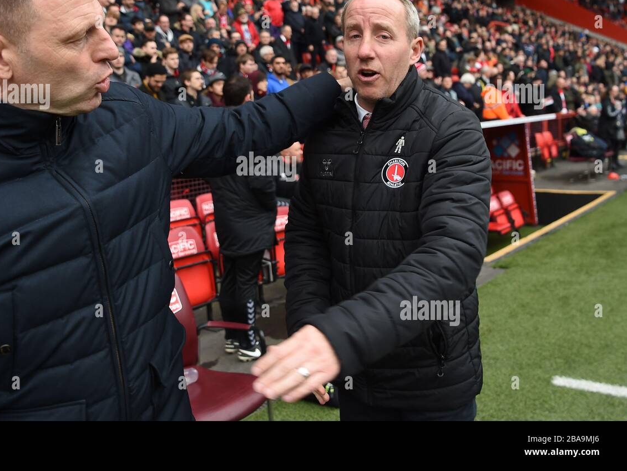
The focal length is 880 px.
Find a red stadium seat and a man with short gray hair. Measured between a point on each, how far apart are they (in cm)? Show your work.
Red stadium seat: pixel (208, 381), depth ≈ 310.3 cm
Man with short gray hair: pixel (386, 239), depth ≈ 215.6 cm
Offset across the image ≈ 74.4 cm
Depth offset = 310.3 − 215.6 = 94.7 cm
Distance = √(offset across the image² + depth offset²) = √(74.4² + 94.7²) = 120.4 cm
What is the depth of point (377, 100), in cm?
218.7
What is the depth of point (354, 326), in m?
1.810
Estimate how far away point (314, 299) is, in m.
2.264
